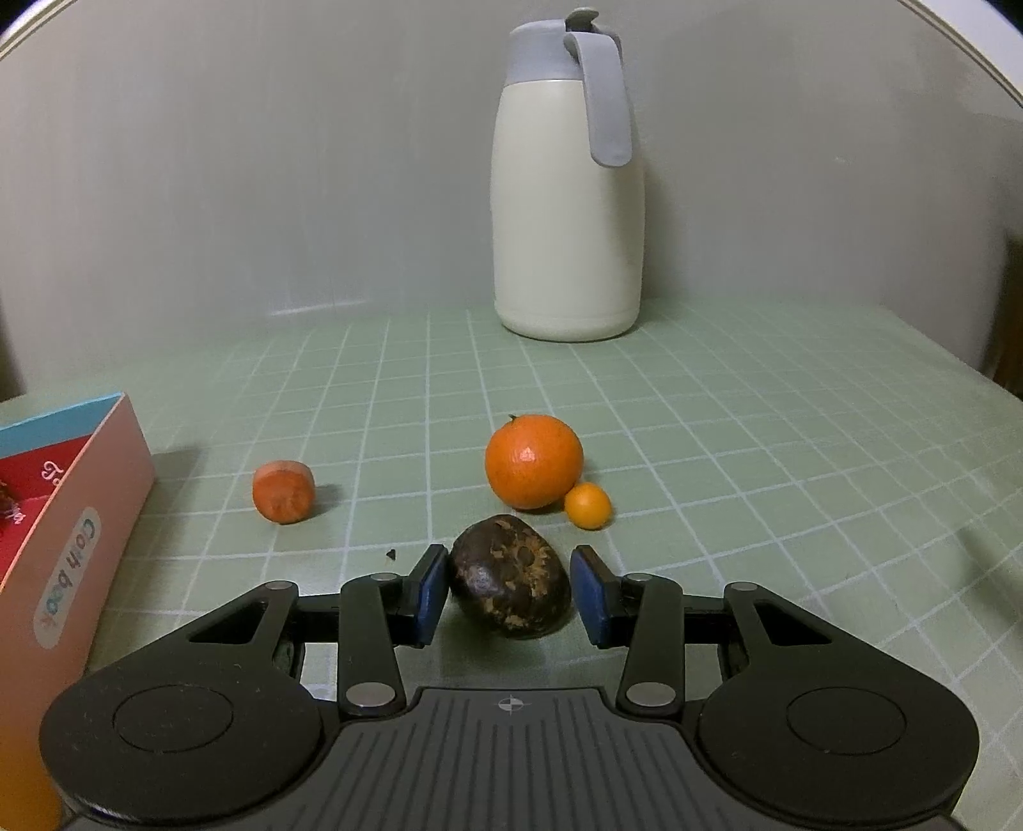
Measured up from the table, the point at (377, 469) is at 0 centimetres.
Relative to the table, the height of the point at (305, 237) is 9 centimetres.
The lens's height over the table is 14 centimetres.
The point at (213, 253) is 10 centimetres above the table.
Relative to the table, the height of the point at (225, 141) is 22 centimetres.
